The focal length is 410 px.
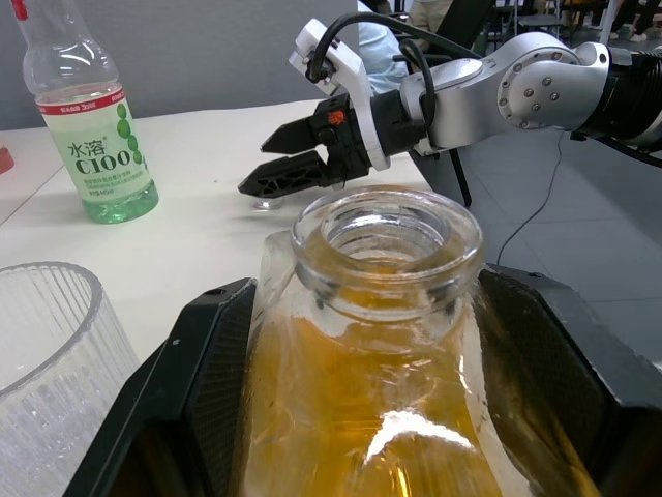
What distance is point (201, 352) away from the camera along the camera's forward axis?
64 mm

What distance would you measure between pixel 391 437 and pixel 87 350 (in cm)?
9.1

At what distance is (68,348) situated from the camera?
0.11 m

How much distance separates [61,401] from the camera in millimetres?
107

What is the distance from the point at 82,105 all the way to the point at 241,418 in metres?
0.32

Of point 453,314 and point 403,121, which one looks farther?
point 403,121

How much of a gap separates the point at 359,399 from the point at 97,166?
33.3 cm

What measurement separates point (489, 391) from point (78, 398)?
105mm

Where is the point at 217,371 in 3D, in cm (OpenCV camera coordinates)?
(-1.8, 2.0, 6.6)

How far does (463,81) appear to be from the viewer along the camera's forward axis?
0.922 feet

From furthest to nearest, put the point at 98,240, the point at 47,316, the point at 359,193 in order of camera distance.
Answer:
the point at 98,240
the point at 47,316
the point at 359,193

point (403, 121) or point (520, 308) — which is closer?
point (520, 308)

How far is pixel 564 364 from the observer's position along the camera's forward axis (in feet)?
0.21

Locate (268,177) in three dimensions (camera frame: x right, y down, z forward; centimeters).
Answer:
(-4.9, -5.7, 32.9)

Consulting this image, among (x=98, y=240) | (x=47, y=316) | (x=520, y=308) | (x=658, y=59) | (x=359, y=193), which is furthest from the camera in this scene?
(x=98, y=240)

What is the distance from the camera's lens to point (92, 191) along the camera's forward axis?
1.102 ft

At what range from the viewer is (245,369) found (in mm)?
80

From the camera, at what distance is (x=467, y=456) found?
6.4 centimetres

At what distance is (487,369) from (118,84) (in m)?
0.35

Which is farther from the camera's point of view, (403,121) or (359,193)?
(403,121)

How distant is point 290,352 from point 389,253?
3.0 cm

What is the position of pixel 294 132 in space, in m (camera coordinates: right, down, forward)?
(-0.028, -0.093, 0.324)

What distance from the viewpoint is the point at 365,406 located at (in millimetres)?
69
